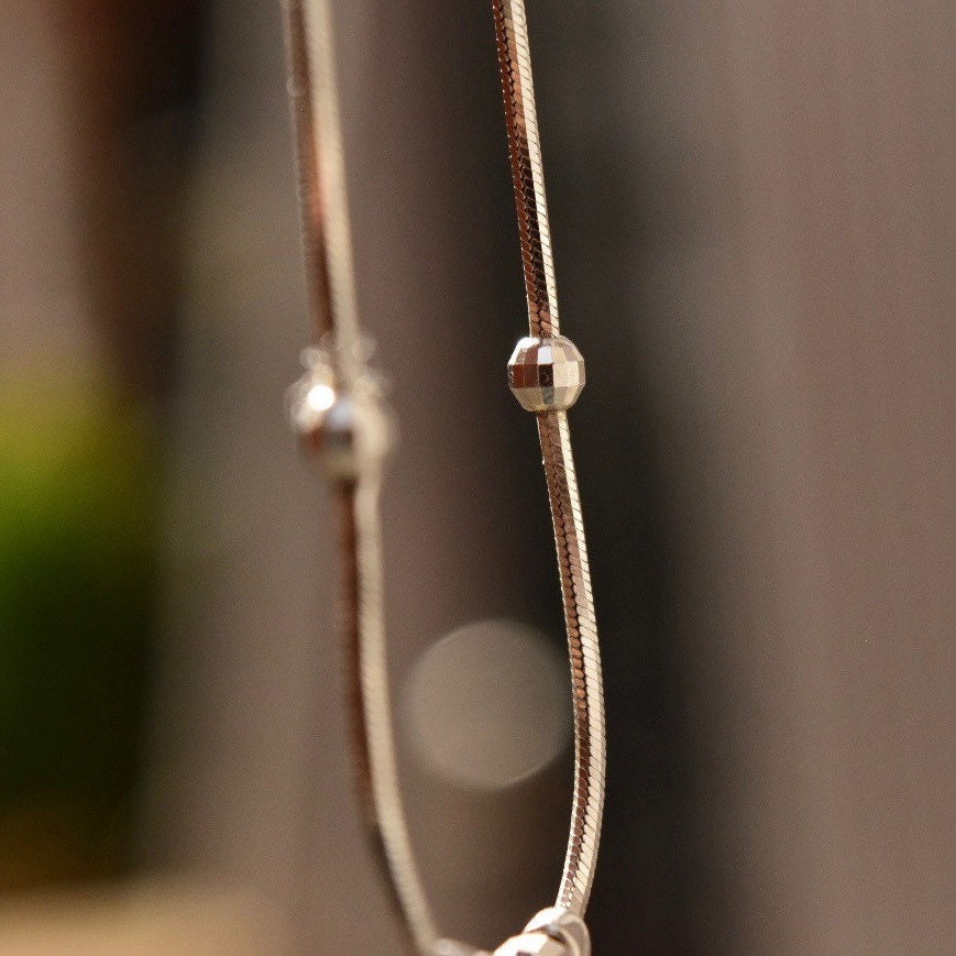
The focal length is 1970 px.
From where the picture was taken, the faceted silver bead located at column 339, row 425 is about 7.2 cm away.
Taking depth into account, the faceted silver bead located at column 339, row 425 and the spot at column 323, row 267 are 0.6 cm apart.
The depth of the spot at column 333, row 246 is 7.3 cm.
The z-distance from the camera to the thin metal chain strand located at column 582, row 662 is 9.0 cm.
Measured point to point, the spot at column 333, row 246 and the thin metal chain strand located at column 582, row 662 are 2.6 cm apart.
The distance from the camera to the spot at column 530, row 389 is 8.8 cm.
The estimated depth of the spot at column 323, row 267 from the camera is 7.3 cm.
